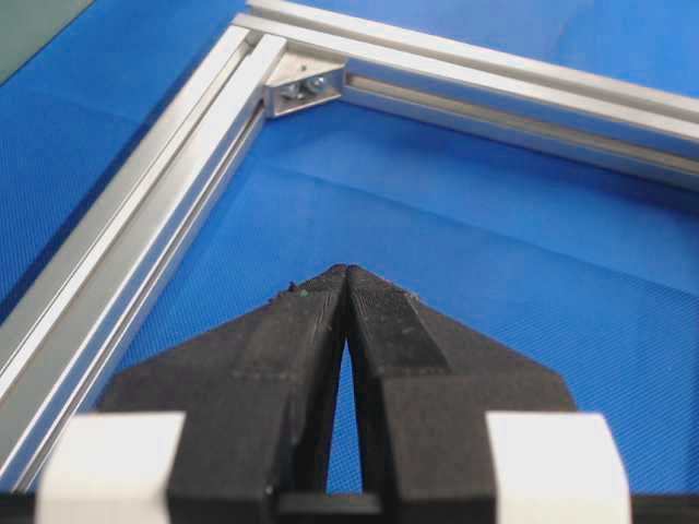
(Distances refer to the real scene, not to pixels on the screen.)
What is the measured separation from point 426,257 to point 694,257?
113mm

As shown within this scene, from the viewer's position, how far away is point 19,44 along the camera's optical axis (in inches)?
13.85

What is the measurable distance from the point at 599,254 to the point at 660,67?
15.1 cm

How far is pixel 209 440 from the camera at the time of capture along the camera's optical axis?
66 mm

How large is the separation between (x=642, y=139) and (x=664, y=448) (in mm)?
134

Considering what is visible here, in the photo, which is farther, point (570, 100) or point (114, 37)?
point (114, 37)

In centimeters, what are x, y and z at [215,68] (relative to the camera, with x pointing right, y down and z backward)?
(-5.6, -8.8, -32.2)

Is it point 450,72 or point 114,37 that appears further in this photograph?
point 114,37

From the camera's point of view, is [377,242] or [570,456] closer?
[570,456]

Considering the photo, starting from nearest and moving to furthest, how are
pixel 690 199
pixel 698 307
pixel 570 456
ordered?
1. pixel 570 456
2. pixel 698 307
3. pixel 690 199

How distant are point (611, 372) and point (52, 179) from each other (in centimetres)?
23.8

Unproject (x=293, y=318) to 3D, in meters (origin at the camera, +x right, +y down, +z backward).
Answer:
(-0.006, 0.009, -0.103)

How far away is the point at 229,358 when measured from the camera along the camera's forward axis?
0.083 meters

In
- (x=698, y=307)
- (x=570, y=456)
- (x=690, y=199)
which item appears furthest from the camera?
(x=690, y=199)

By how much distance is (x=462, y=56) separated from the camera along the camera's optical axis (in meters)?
0.322

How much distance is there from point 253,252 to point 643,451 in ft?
0.519

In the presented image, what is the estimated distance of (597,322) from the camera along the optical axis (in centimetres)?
26.4

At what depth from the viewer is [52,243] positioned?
276mm

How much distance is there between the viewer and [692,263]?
0.937 feet

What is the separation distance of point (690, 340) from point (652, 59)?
187mm

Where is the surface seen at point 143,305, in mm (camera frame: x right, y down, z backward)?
(-70, 17, -253)

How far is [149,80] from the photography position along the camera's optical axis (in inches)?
13.54

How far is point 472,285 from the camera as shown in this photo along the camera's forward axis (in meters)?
0.273
